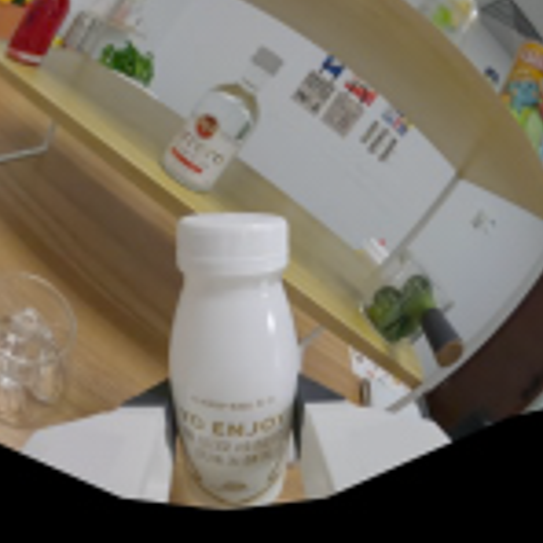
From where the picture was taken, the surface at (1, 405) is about 0.127m away.
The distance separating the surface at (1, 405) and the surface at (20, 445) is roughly 0.034m.
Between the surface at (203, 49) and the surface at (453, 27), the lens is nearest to the surface at (453, 27).
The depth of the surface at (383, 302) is 0.222m.
